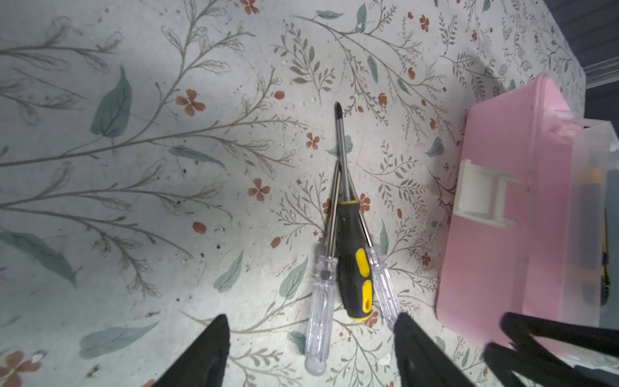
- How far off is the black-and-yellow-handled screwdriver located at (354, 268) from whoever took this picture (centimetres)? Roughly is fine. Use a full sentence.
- Relative to the camera, the black-and-yellow-handled screwdriver located at (354, 268) sits at a depth of 17 cm.
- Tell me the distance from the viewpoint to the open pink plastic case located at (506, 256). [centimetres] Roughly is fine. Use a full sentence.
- From the viewpoint of this photo, the open pink plastic case located at (506, 256) is 20 cm away.
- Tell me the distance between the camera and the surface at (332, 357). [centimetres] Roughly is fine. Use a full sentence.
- The estimated depth of the surface at (332, 357) from the camera is 18 cm.
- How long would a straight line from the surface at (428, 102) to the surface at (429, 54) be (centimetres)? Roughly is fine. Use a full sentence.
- The real-world distance between the surface at (428, 102) and the surface at (429, 54) is approximately 5 cm.
